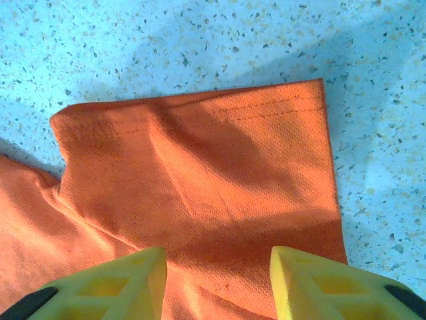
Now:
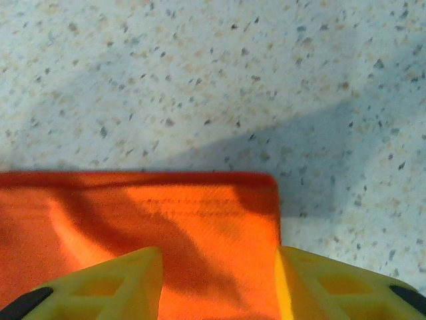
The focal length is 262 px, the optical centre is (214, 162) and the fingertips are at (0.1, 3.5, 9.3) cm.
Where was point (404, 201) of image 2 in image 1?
out of view
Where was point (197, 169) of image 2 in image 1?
[258, 83]
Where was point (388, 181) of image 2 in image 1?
[423, 79]
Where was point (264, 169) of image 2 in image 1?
[312, 78]
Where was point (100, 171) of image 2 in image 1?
[182, 94]
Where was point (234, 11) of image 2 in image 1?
out of view
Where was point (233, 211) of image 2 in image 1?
[288, 110]
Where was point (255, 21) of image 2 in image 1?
out of view
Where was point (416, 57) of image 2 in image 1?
out of view
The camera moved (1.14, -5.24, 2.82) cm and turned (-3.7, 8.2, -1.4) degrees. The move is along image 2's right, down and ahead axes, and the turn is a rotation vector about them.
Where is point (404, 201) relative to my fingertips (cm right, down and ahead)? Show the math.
Match in image 1: out of view, so can't triangulate
Depth by eye ≈ 10.4 cm
Right of the camera ≈ 7.7 cm
Down from the camera ≈ 1.6 cm
From the fingertips = (right, down, depth) − fingertips = (7.7, 1.6, 10.4) − (0.1, 3.5, 9.3) = (7.6, -1.9, 1.1) cm
Would closing now pinch that exact spot? no
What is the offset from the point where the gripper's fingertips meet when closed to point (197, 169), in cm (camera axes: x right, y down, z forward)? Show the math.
Match in image 1: (258, 83)
Lens distortion: small
Corrected for the turn = (258, 83) rotated by (3.7, -8.2, 1.4) degrees = (223, 66)
Parallax in y = 66 − 169 = -103 px
Pixels from centre = 66 − 162 = -96 px
Depth = (focal length × move down − pixels from centre × move ahead) ÷ parallax = (262 × (-5.24) − (-96) × 2.82) ÷ (-103) = (-1372.88 − (-270.72)) ÷ (-103) = -1102.16 ÷ (-103) = 10.7 cm
Right of the camera = (x − centre x) × depth ÷ focal length = (197 − 214) × 10.7 ÷ 262 = -0.7 cm
Down from the camera = (y − centre y) × depth ÷ focal length = (169 − 162) × 10.7 ÷ 262 = 0.3 cm
From the fingertips = (right, down, depth) − fingertips = (-0.7, 0.3, 10.7) − (0.1, 3.5, 9.3) = (-0.8, -3.2, 1.4) cm
Would closing now pinch that exact spot? no
